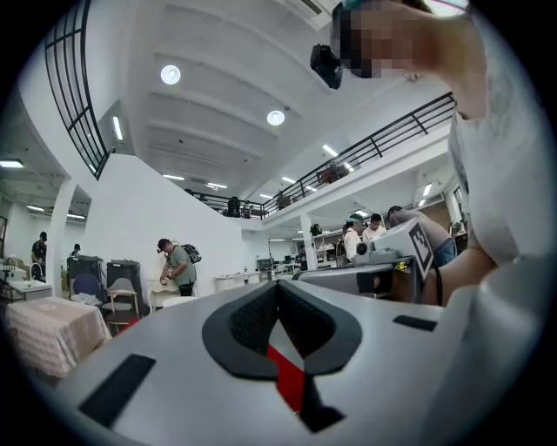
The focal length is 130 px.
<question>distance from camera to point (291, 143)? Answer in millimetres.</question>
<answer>Around 5351 millimetres.</answer>
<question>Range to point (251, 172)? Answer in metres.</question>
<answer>Around 6.949 metres.</answer>
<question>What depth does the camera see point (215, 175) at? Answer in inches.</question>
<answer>Around 263.4 inches.</answer>
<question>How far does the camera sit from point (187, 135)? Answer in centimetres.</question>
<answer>Around 419.1 centimetres.</answer>
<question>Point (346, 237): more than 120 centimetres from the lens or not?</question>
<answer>Yes.</answer>
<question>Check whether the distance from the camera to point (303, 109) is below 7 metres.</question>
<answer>Yes.</answer>
